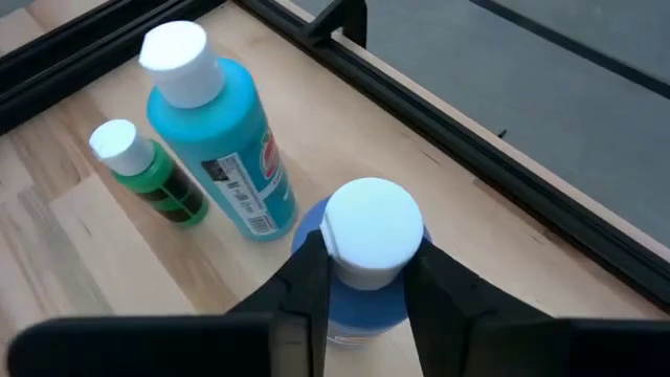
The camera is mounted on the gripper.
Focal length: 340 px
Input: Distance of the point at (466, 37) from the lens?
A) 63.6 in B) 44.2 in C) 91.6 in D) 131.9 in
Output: A
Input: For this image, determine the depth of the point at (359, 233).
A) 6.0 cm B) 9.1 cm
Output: B
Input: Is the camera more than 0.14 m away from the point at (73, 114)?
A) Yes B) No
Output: A
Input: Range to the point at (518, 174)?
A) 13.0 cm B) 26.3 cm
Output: B
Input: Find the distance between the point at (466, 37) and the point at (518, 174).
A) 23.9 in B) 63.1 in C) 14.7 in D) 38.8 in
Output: B
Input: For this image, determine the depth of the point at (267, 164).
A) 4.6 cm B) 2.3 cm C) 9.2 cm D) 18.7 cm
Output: D
